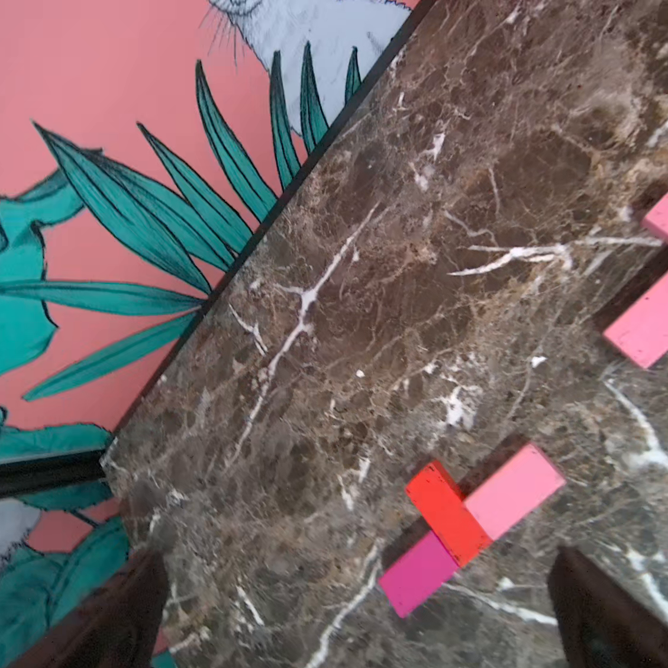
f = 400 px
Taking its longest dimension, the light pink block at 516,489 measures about 6.1 centimetres.
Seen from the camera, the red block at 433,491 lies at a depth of 28.5 centimetres.
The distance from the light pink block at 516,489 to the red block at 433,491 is 5.7 centimetres.
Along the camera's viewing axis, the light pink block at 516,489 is 25.8 centimetres out.
